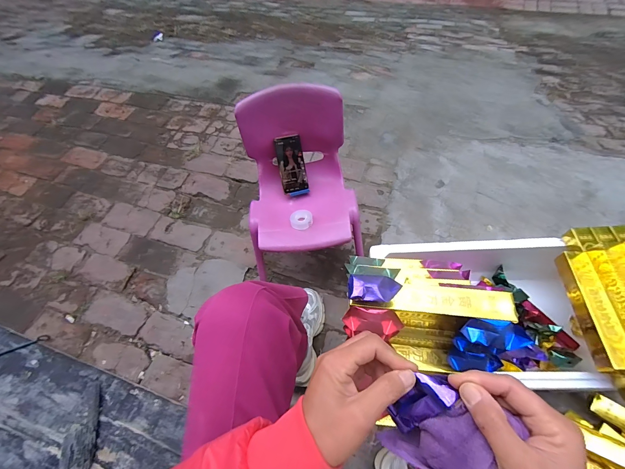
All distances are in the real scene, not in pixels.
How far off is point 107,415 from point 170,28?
2394 mm

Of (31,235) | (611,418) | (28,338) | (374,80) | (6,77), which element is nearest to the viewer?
(611,418)

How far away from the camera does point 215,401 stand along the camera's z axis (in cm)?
37.7

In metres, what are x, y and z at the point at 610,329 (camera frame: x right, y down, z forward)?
(0.551, 0.176, 0.529)

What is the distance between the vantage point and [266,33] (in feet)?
6.443

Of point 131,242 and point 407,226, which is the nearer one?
point 407,226

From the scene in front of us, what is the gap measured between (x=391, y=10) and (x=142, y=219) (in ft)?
7.540

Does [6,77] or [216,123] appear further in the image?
[6,77]

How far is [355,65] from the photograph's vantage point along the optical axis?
5.110 ft

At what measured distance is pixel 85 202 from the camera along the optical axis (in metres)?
1.205

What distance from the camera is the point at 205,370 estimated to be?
388 millimetres

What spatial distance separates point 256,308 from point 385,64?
163.0cm

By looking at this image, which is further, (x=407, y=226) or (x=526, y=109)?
(x=526, y=109)

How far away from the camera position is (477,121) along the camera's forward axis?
1.185 m

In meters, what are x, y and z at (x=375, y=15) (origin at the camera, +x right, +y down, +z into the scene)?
(0.466, -1.603, 2.101)

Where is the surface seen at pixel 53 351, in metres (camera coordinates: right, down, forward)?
(-0.823, 0.372, 0.908)

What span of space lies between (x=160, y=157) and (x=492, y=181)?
4.493ft

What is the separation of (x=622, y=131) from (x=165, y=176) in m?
1.850

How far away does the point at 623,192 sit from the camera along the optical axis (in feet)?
2.963

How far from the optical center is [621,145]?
106.0 centimetres

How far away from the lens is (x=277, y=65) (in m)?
1.582

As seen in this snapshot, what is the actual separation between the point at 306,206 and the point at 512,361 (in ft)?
2.059

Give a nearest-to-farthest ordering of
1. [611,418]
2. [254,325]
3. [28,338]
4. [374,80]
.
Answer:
[254,325], [611,418], [28,338], [374,80]
